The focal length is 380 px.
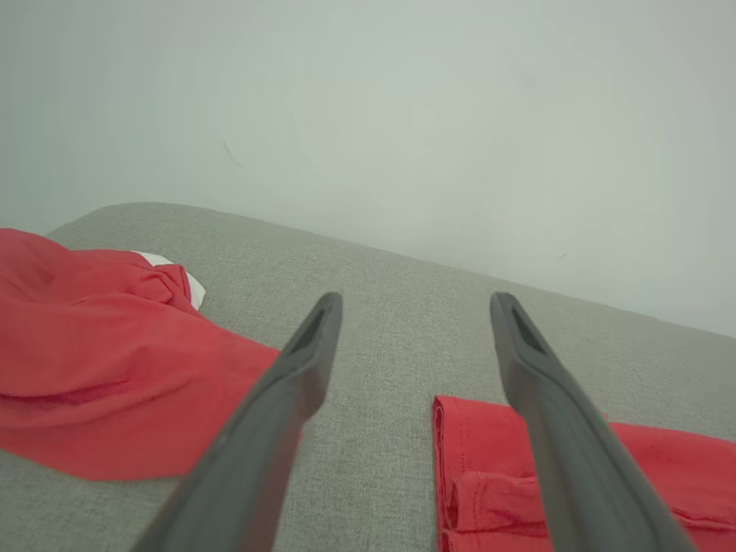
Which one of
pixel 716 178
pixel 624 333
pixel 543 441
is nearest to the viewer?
pixel 543 441

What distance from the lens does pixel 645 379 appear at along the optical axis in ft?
1.122

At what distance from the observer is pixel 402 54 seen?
0.497 metres

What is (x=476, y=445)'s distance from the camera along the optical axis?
231 millimetres

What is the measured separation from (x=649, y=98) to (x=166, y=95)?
698mm

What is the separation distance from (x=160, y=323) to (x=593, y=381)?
0.339 m

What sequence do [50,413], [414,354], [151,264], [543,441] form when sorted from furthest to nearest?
[151,264], [414,354], [50,413], [543,441]

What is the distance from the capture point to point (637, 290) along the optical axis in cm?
64.5

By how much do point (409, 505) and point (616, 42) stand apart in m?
0.604

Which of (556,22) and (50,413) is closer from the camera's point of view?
(50,413)

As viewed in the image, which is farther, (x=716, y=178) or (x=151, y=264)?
(x=716, y=178)

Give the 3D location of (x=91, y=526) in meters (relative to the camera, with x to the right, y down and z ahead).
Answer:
(-0.126, 0.115, 0.181)

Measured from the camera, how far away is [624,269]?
627 mm

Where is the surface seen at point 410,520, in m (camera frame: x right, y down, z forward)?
(0.023, 0.132, 0.203)

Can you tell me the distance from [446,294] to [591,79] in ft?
1.271

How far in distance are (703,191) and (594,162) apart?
20.3 centimetres

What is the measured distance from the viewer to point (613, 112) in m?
0.505

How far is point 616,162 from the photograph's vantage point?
0.538m

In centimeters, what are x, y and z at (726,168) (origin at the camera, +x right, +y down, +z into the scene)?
(57.5, -17.3, 52.6)

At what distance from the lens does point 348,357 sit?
287 millimetres

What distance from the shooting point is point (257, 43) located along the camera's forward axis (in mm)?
508

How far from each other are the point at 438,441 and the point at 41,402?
212 mm

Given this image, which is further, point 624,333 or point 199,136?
point 199,136
